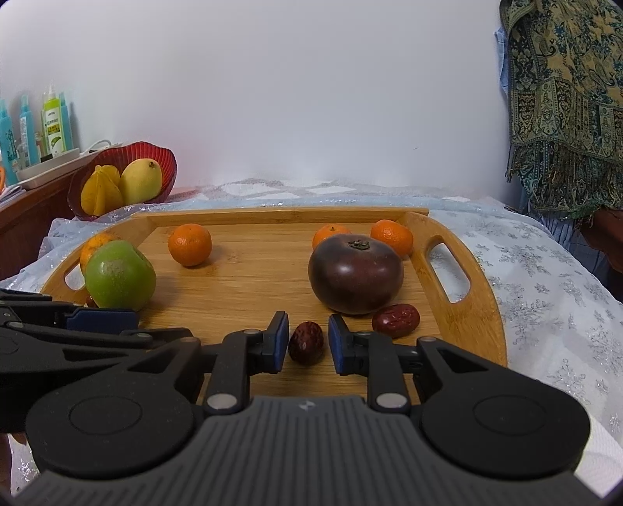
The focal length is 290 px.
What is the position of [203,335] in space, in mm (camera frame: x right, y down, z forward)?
(-72, 59, 183)

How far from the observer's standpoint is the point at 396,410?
2.15 inches

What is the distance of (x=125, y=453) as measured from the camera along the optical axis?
3.4 cm

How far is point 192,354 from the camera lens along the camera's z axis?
7.8 centimetres

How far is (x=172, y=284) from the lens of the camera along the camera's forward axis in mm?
235

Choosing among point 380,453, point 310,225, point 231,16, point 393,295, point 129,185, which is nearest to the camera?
point 380,453

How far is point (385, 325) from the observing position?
6.63 inches

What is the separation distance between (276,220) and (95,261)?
206 mm

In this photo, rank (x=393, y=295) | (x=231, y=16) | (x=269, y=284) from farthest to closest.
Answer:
(x=231, y=16) → (x=269, y=284) → (x=393, y=295)

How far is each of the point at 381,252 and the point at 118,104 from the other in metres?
0.755

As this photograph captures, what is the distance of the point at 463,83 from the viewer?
485mm

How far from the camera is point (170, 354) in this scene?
7.9cm

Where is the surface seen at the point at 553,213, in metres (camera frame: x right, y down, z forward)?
(0.506, -0.072, 0.438)

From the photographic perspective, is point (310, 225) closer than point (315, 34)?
Yes

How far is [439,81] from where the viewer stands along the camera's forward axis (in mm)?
494

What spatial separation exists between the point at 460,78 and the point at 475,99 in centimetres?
5.9

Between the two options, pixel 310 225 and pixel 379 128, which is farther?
pixel 379 128

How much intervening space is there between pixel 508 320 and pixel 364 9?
0.603m

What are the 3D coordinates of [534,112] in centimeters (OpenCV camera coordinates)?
(46.5, -28.1, 41.0)

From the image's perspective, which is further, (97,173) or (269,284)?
(97,173)

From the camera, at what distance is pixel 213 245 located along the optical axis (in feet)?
0.968

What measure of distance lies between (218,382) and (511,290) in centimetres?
26.4

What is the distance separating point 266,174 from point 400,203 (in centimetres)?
33.4
